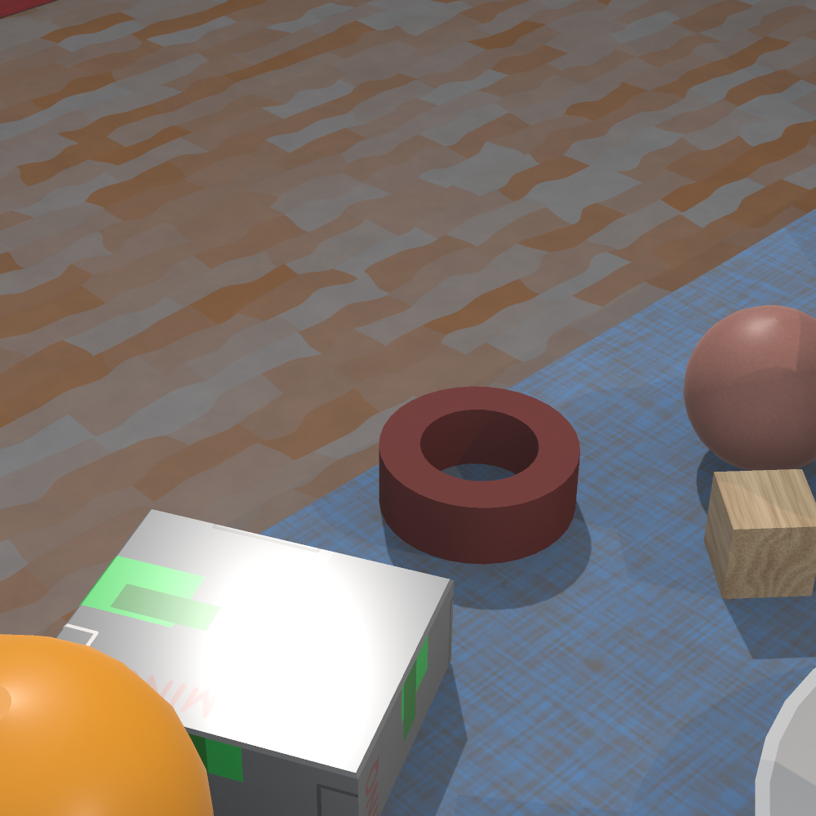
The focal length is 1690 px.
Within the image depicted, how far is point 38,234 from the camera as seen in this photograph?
2.19 m

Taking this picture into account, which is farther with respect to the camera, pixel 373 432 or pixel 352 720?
pixel 373 432

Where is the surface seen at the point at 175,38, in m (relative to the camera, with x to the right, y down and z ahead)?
(-0.371, -0.590, 2.696)

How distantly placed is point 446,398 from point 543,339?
1.54 m

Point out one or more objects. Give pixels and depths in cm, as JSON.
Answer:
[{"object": "box", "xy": [276, 659], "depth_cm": 37.5}, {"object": "cube", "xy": [762, 534], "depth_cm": 42.1}]

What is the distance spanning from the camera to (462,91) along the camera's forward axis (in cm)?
254.8

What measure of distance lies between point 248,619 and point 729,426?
14.7cm

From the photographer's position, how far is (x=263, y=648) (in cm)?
37.8

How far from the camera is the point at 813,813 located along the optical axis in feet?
1.17

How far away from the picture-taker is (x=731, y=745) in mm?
392

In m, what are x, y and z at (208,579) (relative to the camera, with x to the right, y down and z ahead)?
(-0.047, 0.040, 0.396)

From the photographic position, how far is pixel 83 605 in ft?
1.28

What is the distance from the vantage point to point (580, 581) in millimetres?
438

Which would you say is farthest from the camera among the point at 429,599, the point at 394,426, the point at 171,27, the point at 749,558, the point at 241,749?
the point at 171,27

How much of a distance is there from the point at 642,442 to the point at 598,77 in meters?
2.18

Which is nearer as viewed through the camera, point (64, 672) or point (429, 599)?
point (64, 672)

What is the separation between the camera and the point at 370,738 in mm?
356

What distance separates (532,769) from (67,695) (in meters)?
0.12
